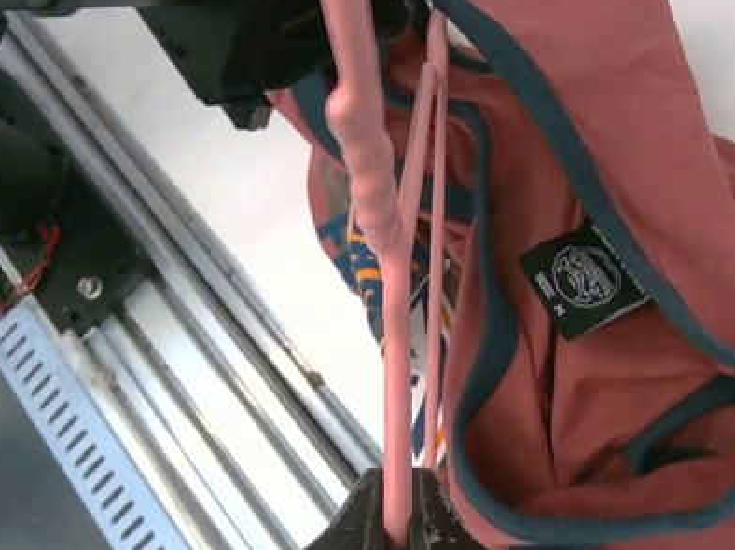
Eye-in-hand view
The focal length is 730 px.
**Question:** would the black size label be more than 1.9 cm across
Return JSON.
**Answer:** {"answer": true}

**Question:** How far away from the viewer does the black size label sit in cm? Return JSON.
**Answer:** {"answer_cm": 27.2}

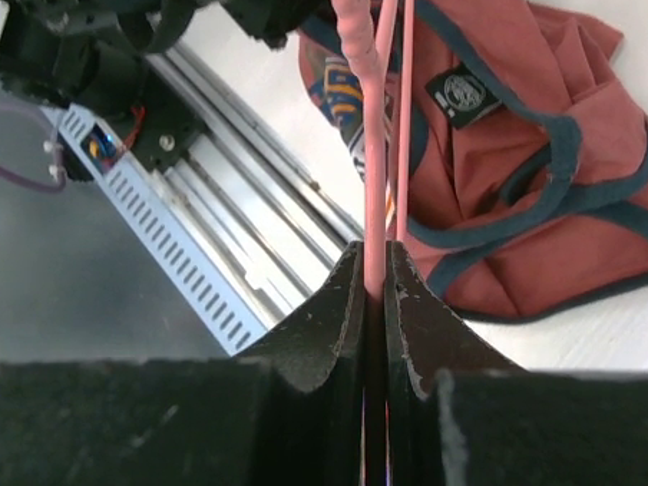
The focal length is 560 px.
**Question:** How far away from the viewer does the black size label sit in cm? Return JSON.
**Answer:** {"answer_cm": 35.3}

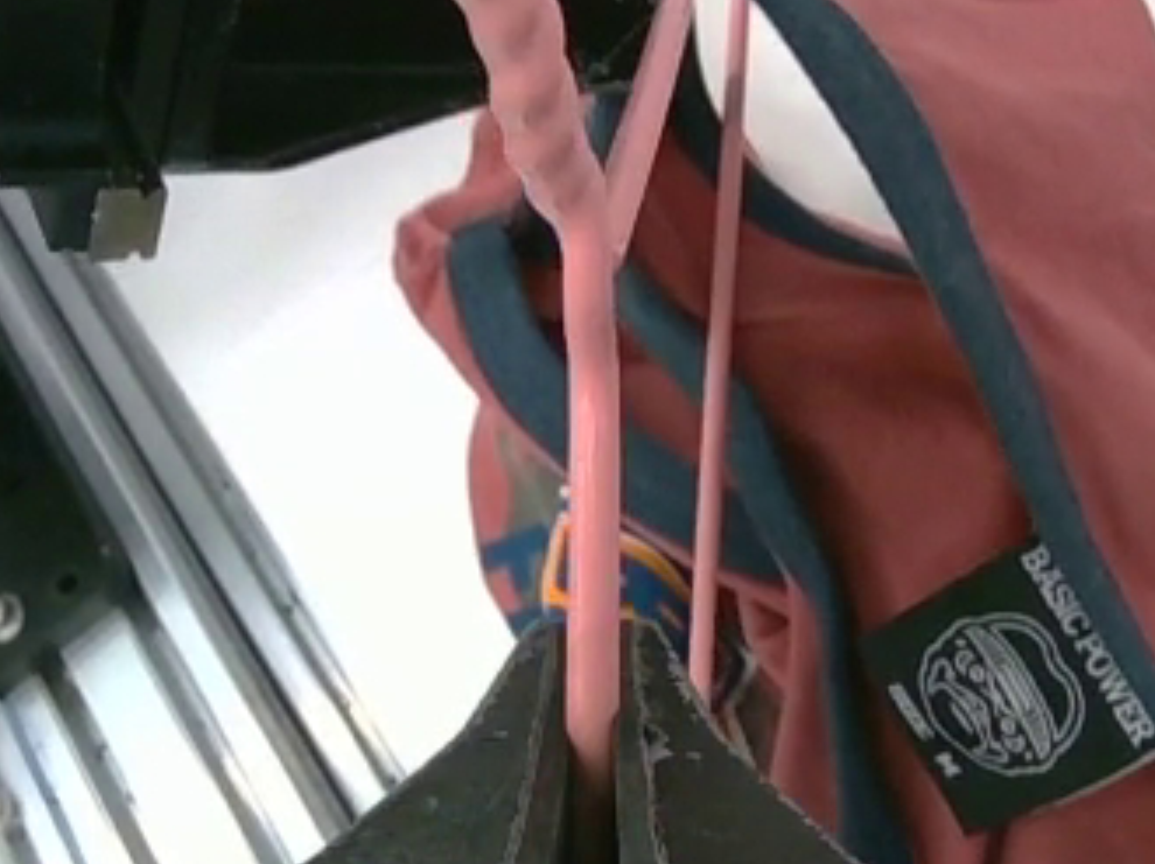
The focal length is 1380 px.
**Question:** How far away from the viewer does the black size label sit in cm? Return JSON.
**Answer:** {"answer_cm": 22.5}

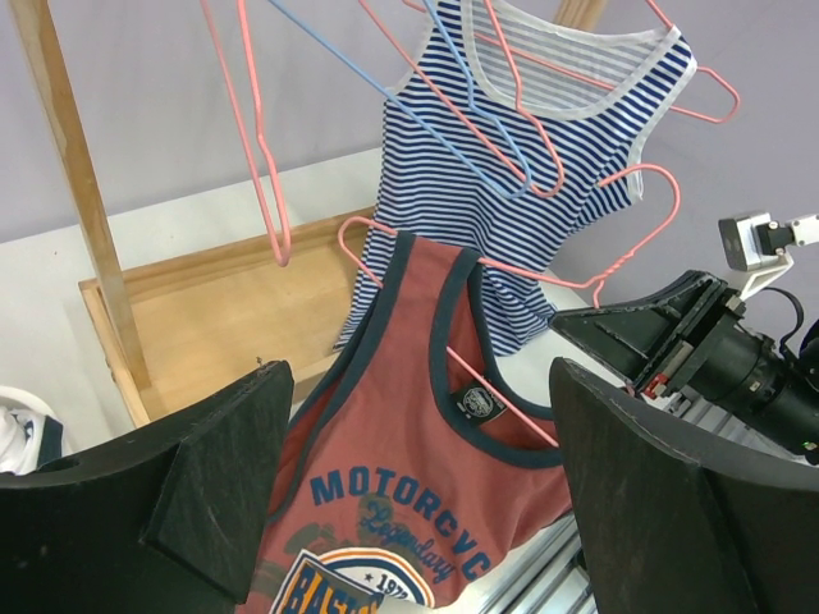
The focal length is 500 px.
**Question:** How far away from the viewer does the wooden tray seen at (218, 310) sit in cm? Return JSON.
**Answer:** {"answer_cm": 66.5}

